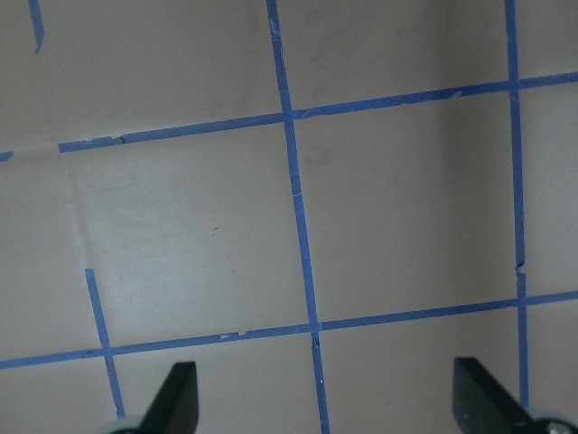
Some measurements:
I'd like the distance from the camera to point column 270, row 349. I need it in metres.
Around 0.495 m.
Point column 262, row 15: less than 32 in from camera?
Yes.
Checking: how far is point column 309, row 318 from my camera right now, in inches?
Around 19.2 in.
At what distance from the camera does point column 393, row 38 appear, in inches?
Around 17.0 in.
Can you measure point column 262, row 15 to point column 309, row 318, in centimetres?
Around 33.2 cm.
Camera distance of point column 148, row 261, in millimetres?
Around 477 mm.
